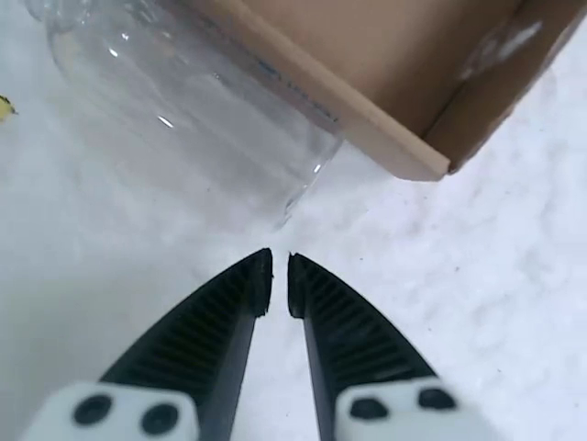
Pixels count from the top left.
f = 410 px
point (186, 282) depth value: 17.1 centimetres
sensor-to-point (517, 309) distance: 17.4 centimetres
point (411, 413) / point (478, 349) distance: 11.8 centimetres
